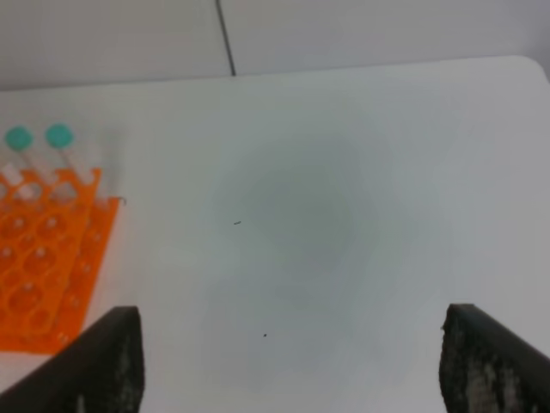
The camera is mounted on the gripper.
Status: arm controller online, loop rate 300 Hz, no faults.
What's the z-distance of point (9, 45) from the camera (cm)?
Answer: 61.5 centimeters
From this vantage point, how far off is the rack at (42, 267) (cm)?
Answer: 43.8 centimeters
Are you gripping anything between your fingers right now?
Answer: No, nothing is between them.
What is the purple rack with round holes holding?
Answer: The rack is orange, not purple; it holds teal-capped tubes.
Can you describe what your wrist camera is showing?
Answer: An orange rack with round holes, holding tubes with teal caps, sits at the left of a mostly bare pale surface, with dark gripper fingers at the bottom corners.
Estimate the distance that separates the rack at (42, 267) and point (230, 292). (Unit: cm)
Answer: 15.8 centimeters
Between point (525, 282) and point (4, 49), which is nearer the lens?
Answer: point (525, 282)
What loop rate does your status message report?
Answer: 300 Hz
